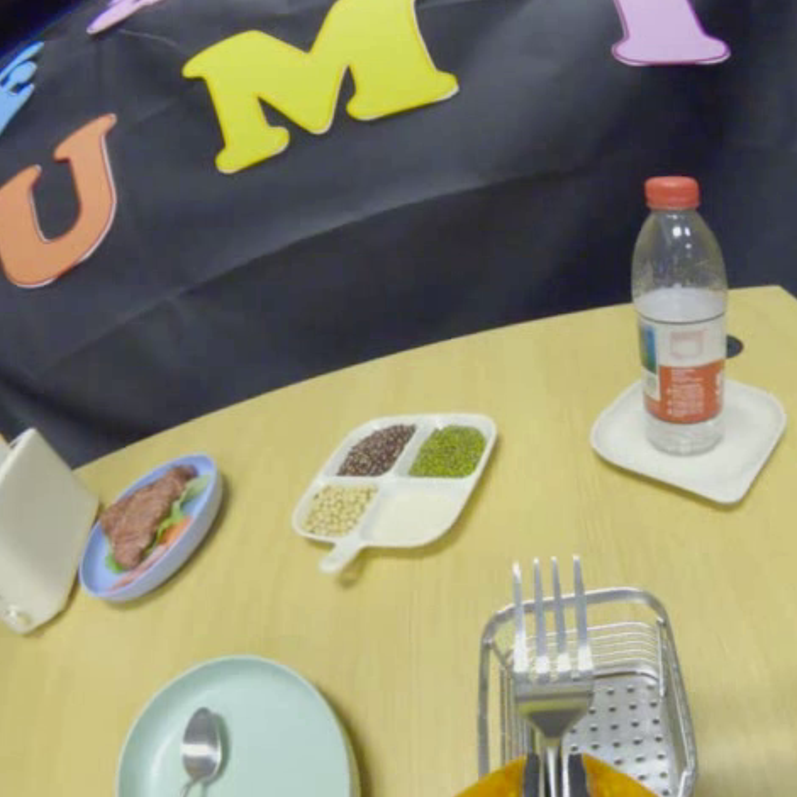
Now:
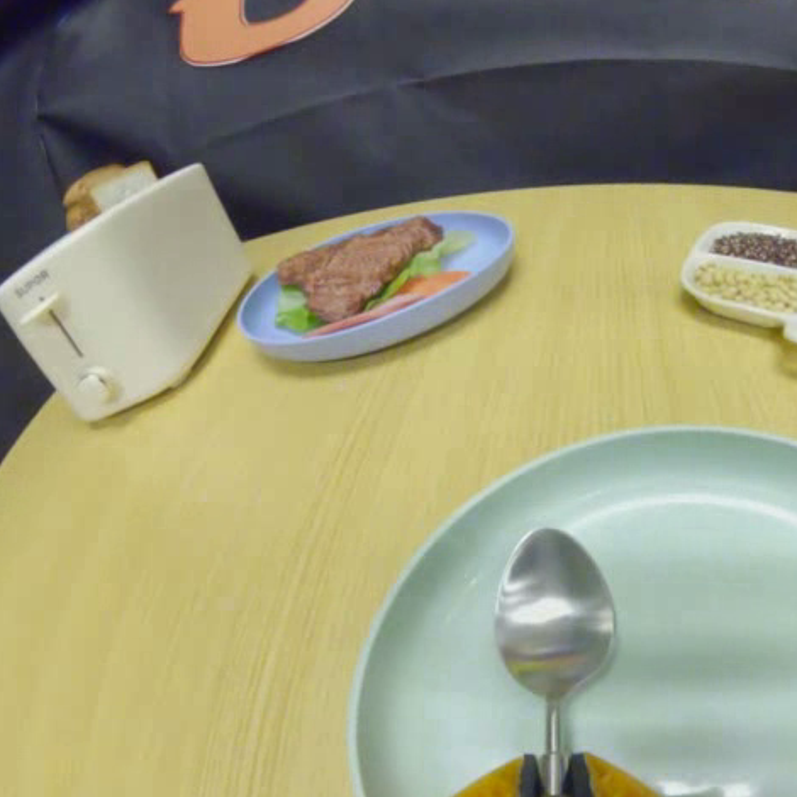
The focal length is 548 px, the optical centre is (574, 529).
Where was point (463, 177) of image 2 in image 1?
[247, 376]
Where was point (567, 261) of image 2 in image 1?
[265, 485]
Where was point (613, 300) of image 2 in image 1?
[267, 533]
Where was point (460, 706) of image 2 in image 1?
[166, 792]
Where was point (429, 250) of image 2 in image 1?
[178, 498]
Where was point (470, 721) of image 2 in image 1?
out of view
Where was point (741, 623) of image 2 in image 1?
[258, 761]
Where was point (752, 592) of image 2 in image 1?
[264, 745]
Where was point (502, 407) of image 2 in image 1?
[196, 634]
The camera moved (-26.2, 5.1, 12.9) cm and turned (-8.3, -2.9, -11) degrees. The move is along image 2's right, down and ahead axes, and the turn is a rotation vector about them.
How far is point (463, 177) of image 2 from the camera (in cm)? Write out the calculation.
In image 1: (247, 376)
Lens distortion: too large to triangulate
Depth ≈ 55.3 cm
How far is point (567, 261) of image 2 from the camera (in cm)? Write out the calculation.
In image 1: (265, 485)
Lens distortion: too large to triangulate
Depth ≈ 34.2 cm
